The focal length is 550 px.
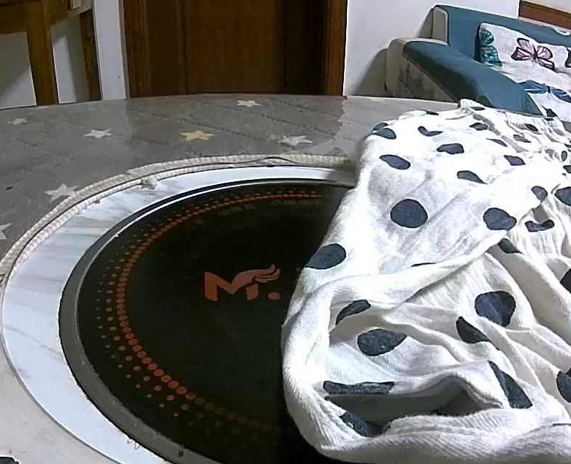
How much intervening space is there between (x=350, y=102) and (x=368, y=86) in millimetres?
1730

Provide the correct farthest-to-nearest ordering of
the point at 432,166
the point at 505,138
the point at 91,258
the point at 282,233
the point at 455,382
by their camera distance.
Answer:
the point at 505,138
the point at 432,166
the point at 282,233
the point at 91,258
the point at 455,382

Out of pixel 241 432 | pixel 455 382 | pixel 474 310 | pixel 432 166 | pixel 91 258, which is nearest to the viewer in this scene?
pixel 455 382

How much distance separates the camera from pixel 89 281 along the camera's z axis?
0.235m

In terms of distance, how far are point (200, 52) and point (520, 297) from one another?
2179 millimetres

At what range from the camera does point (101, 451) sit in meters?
0.151

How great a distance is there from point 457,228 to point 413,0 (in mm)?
2022

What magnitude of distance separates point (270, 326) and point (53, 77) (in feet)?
4.381

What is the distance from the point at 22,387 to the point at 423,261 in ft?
0.584

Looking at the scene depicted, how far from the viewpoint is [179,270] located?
0.813 feet

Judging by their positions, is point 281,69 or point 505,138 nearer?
point 505,138

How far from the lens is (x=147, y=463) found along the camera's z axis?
0.488 ft

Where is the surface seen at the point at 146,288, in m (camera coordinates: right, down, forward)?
(-0.061, 0.025, 0.233)

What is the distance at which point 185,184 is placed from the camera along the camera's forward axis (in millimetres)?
331

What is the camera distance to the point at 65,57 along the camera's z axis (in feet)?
6.467

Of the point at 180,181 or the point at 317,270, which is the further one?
the point at 180,181

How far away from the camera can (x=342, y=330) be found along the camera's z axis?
0.181 meters

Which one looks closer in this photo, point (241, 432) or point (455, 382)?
point (455, 382)

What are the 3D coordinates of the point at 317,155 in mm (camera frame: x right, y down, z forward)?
(23, -54, 378)

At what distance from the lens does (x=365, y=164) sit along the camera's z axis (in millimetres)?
310

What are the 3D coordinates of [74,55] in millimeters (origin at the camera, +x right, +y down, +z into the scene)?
(-805, -735, 1977)

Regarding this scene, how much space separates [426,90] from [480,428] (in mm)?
1706

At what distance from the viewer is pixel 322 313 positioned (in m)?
0.173
